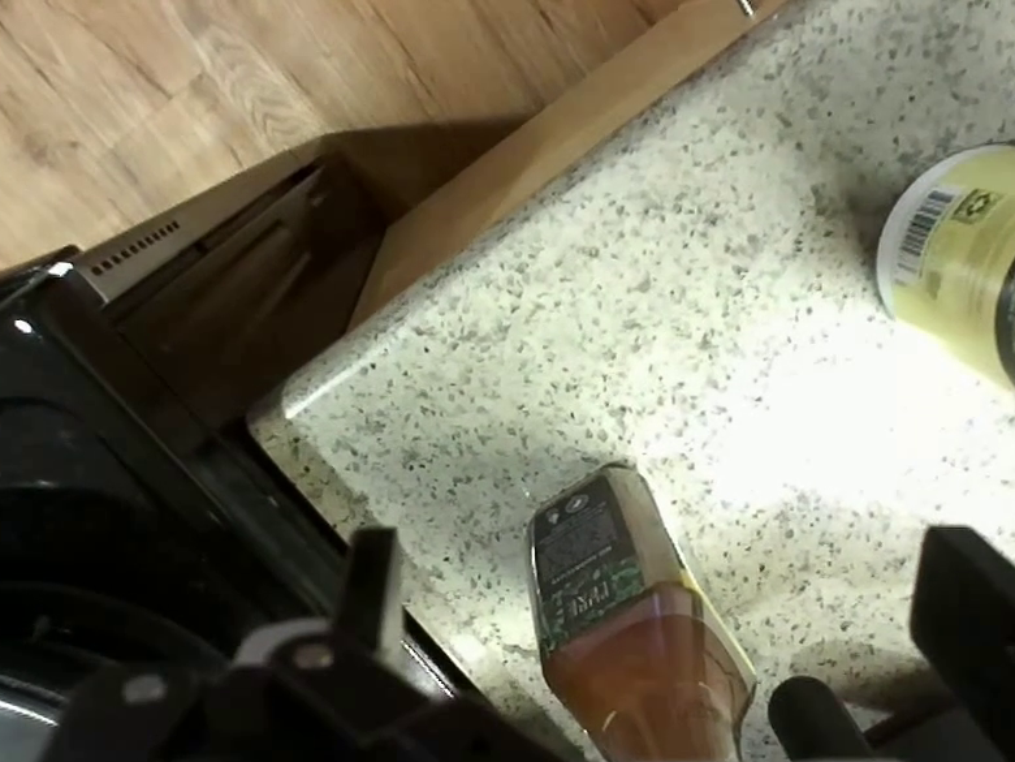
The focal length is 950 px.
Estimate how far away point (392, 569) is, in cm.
14.0
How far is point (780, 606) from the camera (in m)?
0.471
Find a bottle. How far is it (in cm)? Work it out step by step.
Location: (644, 662)
Opposite edges: (549, 686), (702, 595)
Size in the image = √((702 − 549)² + (686 − 595)²) = 178 px
True size ≈ 6.2 cm
Distance = focal length × true size / size in the image = 950 × 6.2 / 178 = 33.1 cm
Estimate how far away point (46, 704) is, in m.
0.326
